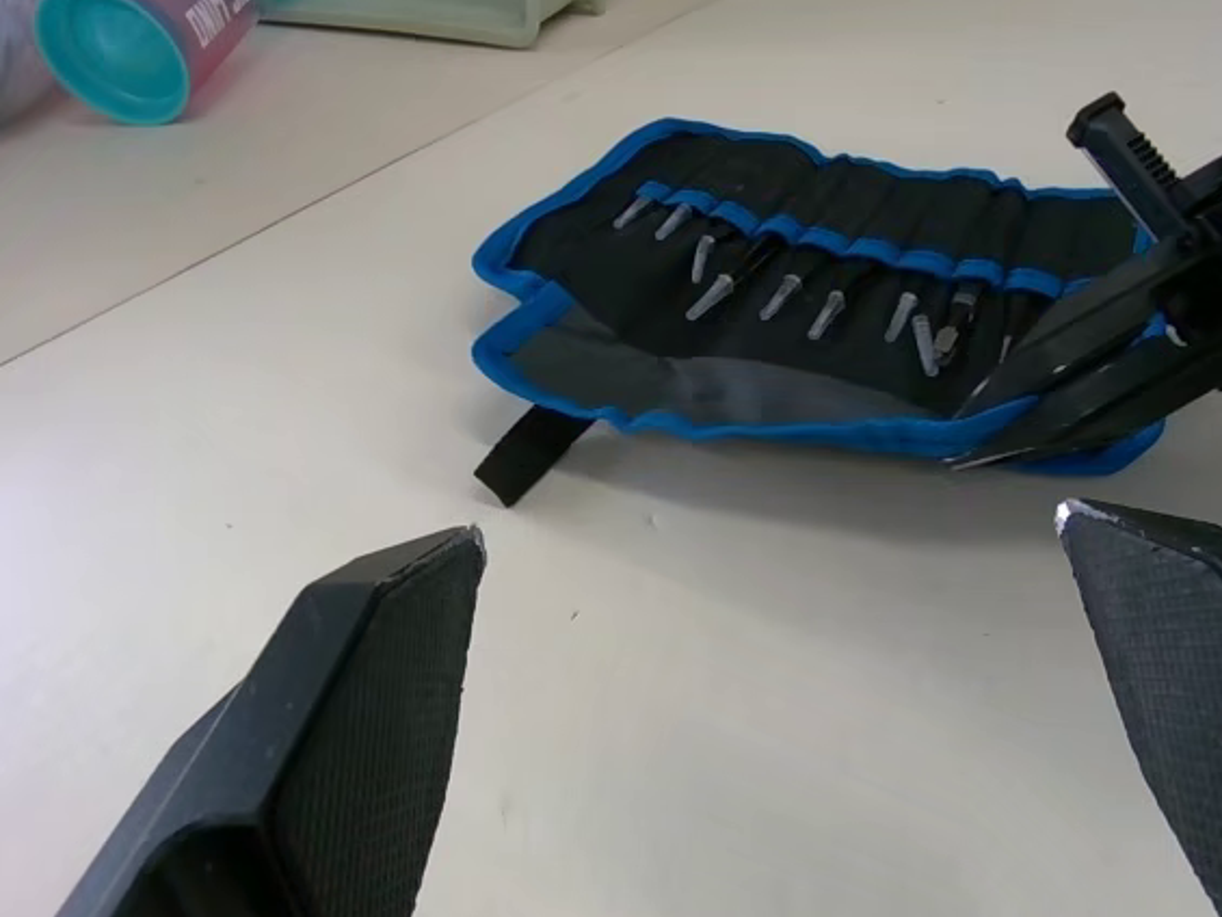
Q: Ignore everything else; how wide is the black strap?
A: 15 mm
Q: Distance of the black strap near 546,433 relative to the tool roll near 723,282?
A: 83 mm
